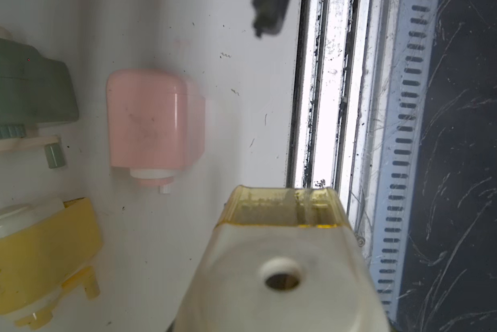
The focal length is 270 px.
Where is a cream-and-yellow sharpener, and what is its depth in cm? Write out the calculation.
Pixel: (29, 246)
Opposite edges: (18, 204), (51, 311)
Size in pixels = √((51 - 18)² + (311 - 204)²) = 112 px
True size ≈ 8.1 cm
Distance = focal length × true size / size in pixels = 270 × 8.1 / 112 = 19.5 cm
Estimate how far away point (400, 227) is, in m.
0.286
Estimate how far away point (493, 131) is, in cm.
28.2
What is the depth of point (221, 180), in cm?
26.9
